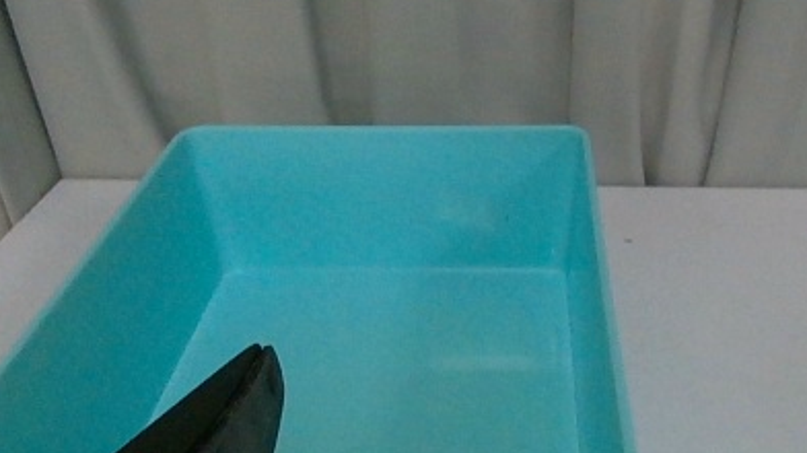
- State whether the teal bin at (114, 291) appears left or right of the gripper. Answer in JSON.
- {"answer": "left"}
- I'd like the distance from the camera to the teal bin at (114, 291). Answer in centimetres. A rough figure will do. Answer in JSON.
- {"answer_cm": 39}
